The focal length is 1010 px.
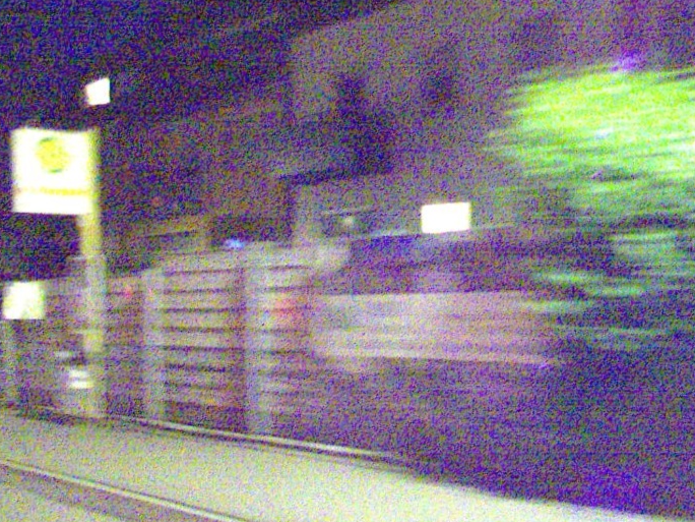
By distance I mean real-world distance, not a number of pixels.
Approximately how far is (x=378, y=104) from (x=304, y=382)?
12445 millimetres

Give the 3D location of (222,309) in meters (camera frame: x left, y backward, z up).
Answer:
(1.25, -10.99, -0.49)

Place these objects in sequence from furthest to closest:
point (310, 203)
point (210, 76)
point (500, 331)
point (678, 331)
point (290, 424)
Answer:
point (210, 76), point (310, 203), point (290, 424), point (500, 331), point (678, 331)

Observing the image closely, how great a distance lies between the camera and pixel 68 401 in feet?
41.0

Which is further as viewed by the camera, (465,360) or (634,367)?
(465,360)

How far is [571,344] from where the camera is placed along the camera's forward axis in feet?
23.0

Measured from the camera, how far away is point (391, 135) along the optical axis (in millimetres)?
21125

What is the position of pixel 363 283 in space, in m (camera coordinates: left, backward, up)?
(-0.16, -9.02, -0.19)

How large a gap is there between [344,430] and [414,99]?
1232cm

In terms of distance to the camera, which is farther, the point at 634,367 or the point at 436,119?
the point at 436,119

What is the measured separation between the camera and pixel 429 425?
8392mm

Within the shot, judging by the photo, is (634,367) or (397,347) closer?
(634,367)

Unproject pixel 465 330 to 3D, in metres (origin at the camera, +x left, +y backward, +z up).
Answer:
(-0.94, -7.99, -0.53)

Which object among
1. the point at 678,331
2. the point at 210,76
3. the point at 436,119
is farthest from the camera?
the point at 210,76

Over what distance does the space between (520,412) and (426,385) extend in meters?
1.05

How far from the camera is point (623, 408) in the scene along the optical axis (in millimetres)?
6463

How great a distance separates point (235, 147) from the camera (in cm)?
2754

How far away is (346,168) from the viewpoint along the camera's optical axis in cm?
2087

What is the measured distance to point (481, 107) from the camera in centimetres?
1902

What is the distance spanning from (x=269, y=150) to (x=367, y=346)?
46.1 feet

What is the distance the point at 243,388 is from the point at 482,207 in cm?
921

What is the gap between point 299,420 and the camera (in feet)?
32.3

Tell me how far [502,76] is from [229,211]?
34.8ft
